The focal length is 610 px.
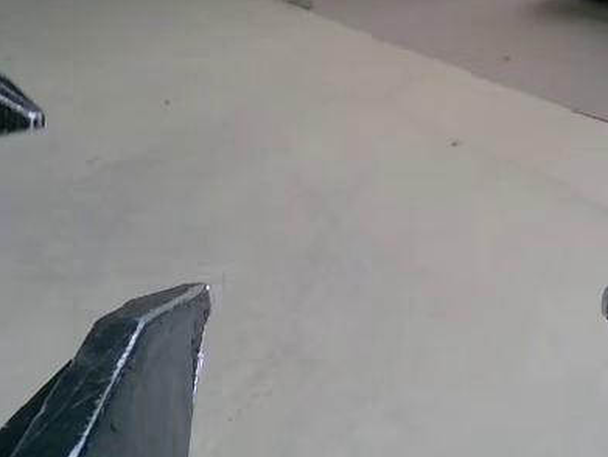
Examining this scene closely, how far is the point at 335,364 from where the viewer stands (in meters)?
0.203

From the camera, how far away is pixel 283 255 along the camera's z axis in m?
0.247

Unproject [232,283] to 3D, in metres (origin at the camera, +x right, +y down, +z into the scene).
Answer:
(-0.027, 0.022, 0.241)

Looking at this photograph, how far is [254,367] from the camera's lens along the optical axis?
20.9 centimetres

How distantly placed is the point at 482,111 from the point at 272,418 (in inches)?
7.27

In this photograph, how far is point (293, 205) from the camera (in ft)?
0.883

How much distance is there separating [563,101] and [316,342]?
176 mm

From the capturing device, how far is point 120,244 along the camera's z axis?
0.272 meters

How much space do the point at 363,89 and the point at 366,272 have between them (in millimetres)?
137

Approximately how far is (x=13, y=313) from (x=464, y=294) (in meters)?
0.177

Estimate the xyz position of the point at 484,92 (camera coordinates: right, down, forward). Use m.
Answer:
(0.094, -0.070, 0.306)

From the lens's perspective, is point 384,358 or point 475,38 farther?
point 475,38

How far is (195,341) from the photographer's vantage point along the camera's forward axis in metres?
0.102

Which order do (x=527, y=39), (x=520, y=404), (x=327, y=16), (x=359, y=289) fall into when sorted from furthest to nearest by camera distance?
1. (x=327, y=16)
2. (x=527, y=39)
3. (x=359, y=289)
4. (x=520, y=404)

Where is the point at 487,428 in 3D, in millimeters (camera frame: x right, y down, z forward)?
(54, 59, 174)

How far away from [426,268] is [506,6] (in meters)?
0.235

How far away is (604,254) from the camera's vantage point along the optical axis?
0.212 m

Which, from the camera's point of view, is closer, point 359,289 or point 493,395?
point 493,395

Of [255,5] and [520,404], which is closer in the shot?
[520,404]

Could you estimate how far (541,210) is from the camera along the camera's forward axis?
23.5cm

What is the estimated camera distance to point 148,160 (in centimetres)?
31.6

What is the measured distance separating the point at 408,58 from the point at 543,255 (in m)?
0.173

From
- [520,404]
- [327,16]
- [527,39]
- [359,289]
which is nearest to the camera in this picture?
[520,404]
